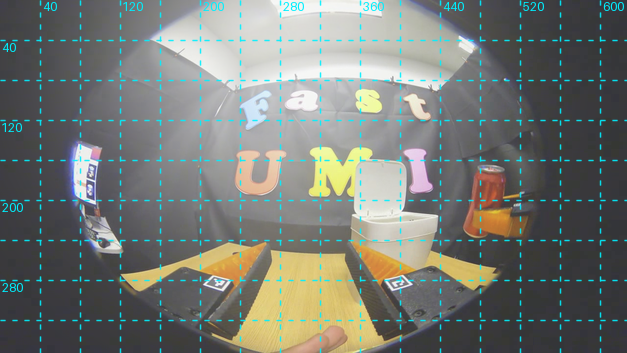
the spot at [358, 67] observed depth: 104.1 cm
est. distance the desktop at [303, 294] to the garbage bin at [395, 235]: 32.0 cm
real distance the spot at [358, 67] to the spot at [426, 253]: 160.2 cm
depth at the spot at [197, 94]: 68.2 cm
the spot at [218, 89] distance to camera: 85.0 cm
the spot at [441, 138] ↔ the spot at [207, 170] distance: 146.8 cm
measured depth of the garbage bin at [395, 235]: 23.6 cm
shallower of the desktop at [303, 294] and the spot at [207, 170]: The desktop at [303, 294]
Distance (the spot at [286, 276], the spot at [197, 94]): 126.1 cm
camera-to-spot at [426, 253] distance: 23.3 cm
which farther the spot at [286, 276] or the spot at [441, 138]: The spot at [441, 138]
